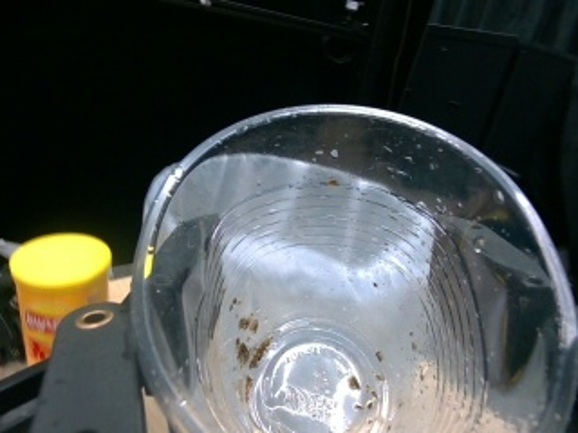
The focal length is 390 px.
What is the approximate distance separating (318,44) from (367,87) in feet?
0.839

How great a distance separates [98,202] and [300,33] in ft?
2.995

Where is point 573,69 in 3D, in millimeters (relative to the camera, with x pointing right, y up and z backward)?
(1311, 678, -1781)

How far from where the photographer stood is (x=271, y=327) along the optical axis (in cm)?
14.5

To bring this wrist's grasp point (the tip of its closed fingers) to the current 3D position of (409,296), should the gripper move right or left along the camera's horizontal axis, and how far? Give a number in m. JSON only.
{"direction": "right", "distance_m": 0.033}

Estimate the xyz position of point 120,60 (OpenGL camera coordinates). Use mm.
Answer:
(-475, 441, -1105)

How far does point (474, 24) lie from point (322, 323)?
2.391 meters

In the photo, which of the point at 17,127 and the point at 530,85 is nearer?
the point at 17,127

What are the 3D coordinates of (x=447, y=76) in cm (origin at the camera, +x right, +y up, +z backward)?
(64.6, 57.1, -158.9)

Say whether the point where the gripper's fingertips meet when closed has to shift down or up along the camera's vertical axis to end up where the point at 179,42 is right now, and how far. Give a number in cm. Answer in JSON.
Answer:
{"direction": "up", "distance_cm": 53.1}

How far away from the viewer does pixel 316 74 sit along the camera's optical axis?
155.7 cm

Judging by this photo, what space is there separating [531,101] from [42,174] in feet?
6.034

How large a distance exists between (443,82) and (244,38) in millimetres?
841

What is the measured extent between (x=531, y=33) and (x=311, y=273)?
2251mm

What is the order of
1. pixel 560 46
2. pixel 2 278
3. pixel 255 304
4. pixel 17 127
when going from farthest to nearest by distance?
pixel 560 46
pixel 17 127
pixel 2 278
pixel 255 304

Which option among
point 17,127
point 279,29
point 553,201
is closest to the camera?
point 17,127

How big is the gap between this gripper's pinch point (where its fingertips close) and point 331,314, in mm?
50

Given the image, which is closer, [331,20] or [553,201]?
[331,20]

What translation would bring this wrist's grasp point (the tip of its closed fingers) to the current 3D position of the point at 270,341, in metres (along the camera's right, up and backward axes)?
(-0.016, -0.039, -0.029)

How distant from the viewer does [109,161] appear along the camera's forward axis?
1209 millimetres

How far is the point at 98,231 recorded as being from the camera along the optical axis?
127.8 cm

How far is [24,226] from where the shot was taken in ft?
3.745

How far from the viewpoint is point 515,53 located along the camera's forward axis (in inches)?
55.22

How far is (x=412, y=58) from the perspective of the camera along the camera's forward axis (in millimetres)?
1517

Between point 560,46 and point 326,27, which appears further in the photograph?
point 560,46

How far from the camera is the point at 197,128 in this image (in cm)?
134.1

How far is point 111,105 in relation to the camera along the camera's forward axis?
114.5cm
